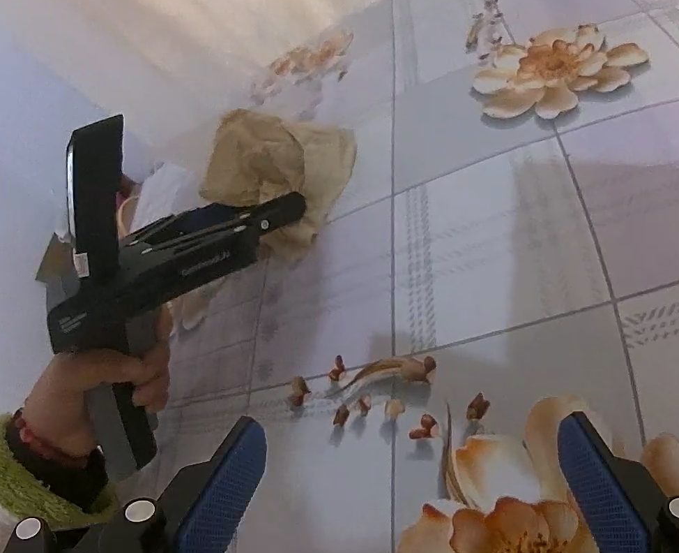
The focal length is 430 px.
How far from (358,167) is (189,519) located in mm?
244

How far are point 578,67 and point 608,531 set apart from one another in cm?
24.3

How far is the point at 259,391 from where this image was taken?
0.772 ft

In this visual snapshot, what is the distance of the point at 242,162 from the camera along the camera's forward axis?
11.94 inches

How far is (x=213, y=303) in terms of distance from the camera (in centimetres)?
31.2

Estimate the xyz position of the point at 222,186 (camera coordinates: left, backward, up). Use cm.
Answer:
(9.0, -31.3, 6.8)

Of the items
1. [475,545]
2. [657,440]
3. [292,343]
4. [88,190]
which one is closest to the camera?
[657,440]

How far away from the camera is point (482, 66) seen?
0.844ft

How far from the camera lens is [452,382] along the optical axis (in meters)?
0.165

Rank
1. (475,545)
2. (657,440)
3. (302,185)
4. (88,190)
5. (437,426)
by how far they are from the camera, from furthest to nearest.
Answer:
(302,185) > (88,190) > (437,426) > (475,545) > (657,440)

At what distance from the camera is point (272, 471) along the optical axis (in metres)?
0.201

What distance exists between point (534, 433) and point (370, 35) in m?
0.392

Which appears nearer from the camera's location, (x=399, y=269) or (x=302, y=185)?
(x=399, y=269)

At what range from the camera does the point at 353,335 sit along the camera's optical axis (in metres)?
0.212

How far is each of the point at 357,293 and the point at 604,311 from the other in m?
0.123

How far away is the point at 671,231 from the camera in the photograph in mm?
133

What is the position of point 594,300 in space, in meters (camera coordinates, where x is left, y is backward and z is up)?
(-0.097, -0.143, -0.008)

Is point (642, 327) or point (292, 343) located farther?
point (292, 343)

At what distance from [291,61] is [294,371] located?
0.406 m

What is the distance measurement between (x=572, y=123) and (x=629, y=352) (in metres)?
0.127

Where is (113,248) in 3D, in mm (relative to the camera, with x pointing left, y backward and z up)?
(118, -201, 16)

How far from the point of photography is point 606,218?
0.509 feet

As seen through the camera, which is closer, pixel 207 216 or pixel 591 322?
pixel 591 322
